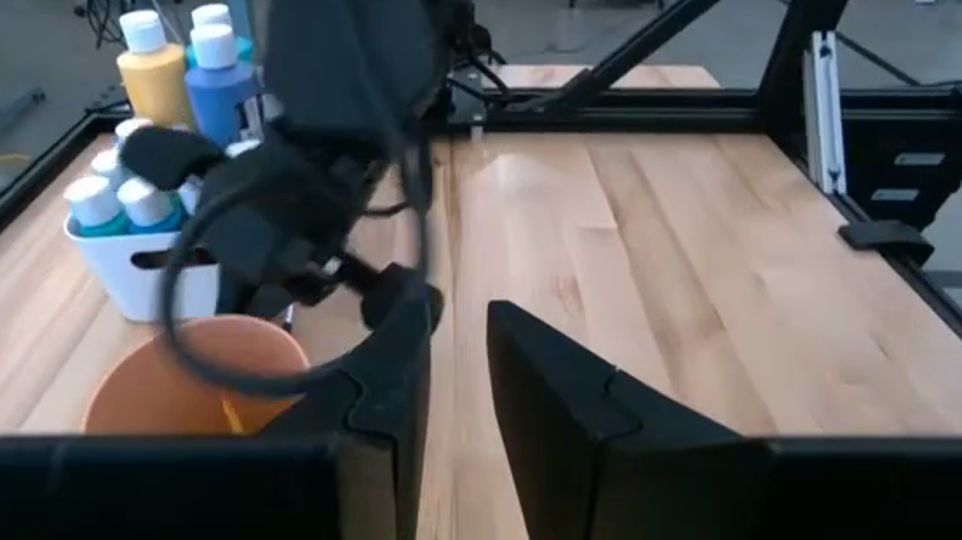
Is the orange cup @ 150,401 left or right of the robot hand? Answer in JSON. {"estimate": "left"}
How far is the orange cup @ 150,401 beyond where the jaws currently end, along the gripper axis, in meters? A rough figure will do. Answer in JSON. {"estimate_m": 0.08}
